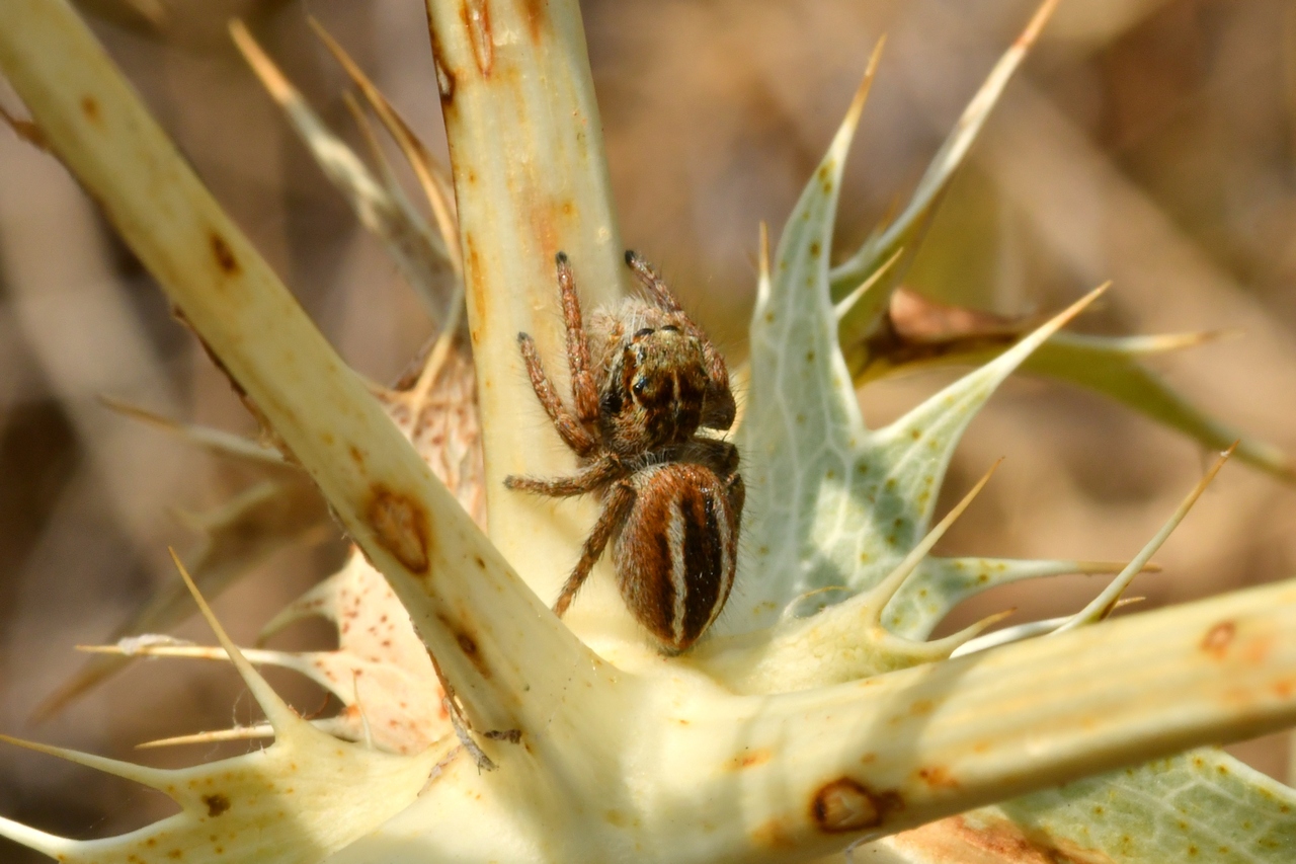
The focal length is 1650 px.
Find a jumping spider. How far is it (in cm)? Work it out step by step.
Position in the image: (648, 454)
Edges: (629, 252), (683, 649)
Size in pixels = √((683 - 629)² + (649 - 252)²) = 401 px
Actual size ≈ 1.2 cm
Distance = focal length × actual size / size in pixels = 1650 × 1.2 / 401 = 4.9 cm
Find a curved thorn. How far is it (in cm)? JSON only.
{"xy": [1143, 555], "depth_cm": 3.7}
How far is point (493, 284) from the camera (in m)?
0.044
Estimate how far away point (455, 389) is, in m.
0.053
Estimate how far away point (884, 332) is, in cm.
5.4
